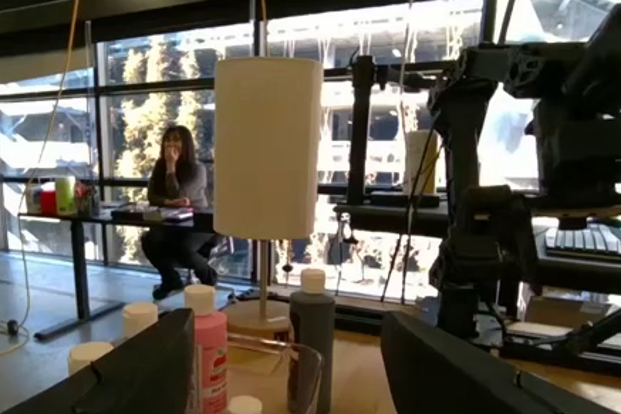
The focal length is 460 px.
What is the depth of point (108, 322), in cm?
301.6
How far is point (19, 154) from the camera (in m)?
4.391
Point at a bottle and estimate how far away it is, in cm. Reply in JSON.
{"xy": [311, 302], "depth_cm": 48.4}
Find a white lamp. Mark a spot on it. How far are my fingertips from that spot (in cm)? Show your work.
Where the fingertips would meet: at (287, 329), depth ≈ 11.0 cm
White lamp: at (266, 87), depth ≈ 60.7 cm
Forward = object depth - fingertip depth = 60.7 - 11.0 = 49.7 cm
Right of the fingertips ≈ 1.9 cm
Down from the fingertips ≈ -23.3 cm
Total distance = √(forward² + right² + down²) = √(49.7² + 1.9² + (-23.3)²) = 54.9 cm
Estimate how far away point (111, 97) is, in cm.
388.5
